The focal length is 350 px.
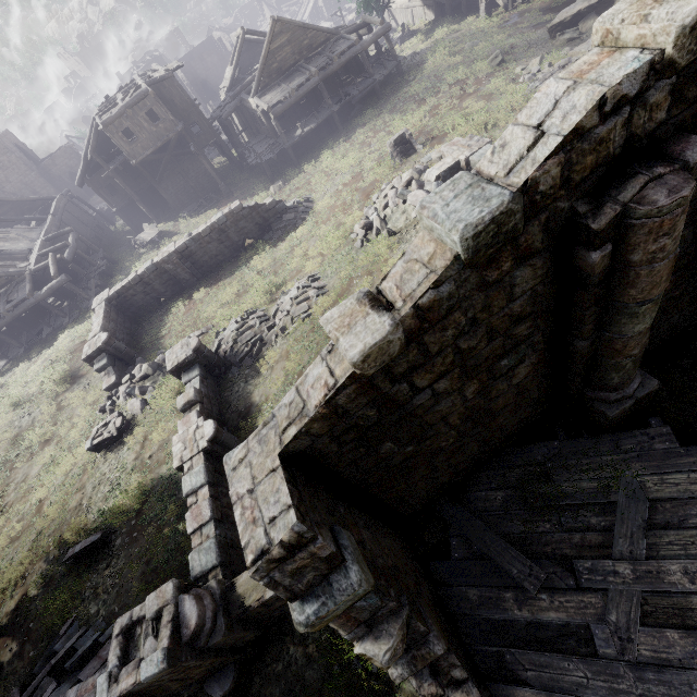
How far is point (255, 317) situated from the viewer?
16250mm

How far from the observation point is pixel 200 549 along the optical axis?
8.70m

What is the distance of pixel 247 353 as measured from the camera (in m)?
15.0

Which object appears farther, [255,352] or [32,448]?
[32,448]

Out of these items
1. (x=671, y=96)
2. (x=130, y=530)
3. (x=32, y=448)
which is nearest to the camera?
(x=671, y=96)

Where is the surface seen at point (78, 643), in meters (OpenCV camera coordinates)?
(-7.35, 8.03, 9.50)

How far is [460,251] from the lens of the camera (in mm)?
3188

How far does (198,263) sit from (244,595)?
65.0 ft

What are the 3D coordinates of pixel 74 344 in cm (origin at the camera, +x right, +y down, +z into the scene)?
(-1806, -25, 2298)

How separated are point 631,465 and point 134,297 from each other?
2465cm

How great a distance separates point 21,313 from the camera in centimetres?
2556

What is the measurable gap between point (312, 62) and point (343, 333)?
32.2 metres

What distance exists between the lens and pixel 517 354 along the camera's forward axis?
4852 mm

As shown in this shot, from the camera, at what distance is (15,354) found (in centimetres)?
2709

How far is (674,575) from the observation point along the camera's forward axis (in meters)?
4.84

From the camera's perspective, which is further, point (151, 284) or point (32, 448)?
point (151, 284)

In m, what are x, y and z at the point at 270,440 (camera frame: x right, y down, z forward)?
(-0.92, 1.09, 4.11)

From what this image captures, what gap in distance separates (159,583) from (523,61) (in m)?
30.8

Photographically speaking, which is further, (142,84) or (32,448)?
(142,84)

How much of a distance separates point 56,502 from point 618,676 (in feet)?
59.3

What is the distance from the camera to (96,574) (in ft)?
36.4

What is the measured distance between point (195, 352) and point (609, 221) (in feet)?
45.8

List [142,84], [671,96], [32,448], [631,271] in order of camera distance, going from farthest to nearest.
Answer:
[142,84] > [32,448] > [631,271] > [671,96]
